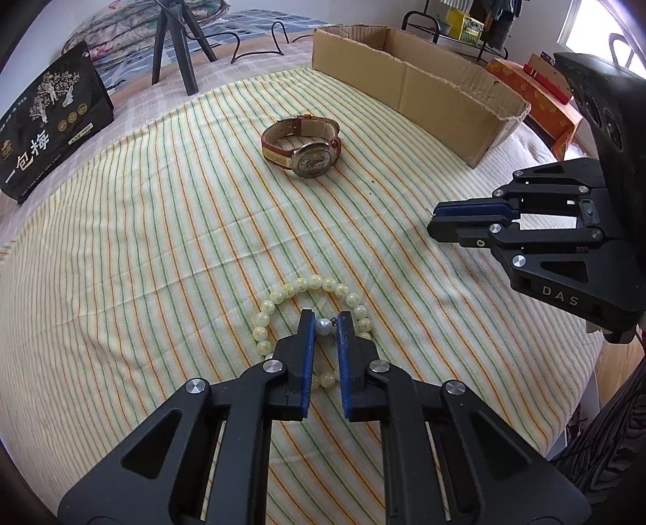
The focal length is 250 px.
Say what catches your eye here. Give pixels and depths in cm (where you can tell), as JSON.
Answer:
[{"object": "pale bead bracelet", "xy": [307, 285]}, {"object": "orange box", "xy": [533, 94]}, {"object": "pearl earring", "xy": [323, 326], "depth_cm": 12.0}]

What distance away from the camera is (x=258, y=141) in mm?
187

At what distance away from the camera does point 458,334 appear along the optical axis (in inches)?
5.05

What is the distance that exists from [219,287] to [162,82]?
1.281 feet

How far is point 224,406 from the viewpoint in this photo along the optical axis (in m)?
0.061

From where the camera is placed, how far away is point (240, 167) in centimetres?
17.1

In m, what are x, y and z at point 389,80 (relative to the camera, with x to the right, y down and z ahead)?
(0.066, -0.177, 0.201)

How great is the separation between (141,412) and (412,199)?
0.741 feet

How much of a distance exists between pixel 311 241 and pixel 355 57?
219 mm

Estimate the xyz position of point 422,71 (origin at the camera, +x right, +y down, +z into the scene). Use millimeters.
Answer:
(89, -165, 165)

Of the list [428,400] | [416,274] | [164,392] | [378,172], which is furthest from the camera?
[378,172]

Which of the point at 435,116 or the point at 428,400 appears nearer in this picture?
the point at 428,400

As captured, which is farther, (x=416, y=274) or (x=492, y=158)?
(x=492, y=158)

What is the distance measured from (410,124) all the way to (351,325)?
211 millimetres

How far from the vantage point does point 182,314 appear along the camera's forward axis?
4.74 inches

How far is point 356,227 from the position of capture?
0.154m

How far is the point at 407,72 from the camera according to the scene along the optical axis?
17.8 cm

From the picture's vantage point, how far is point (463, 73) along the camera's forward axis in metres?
0.247
